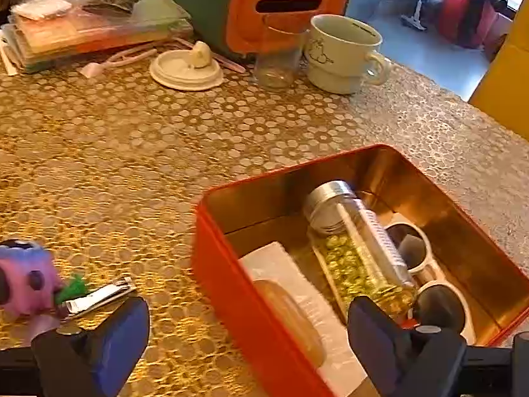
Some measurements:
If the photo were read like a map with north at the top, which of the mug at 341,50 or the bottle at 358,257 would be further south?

the bottle

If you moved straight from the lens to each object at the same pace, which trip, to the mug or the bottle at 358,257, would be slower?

the mug

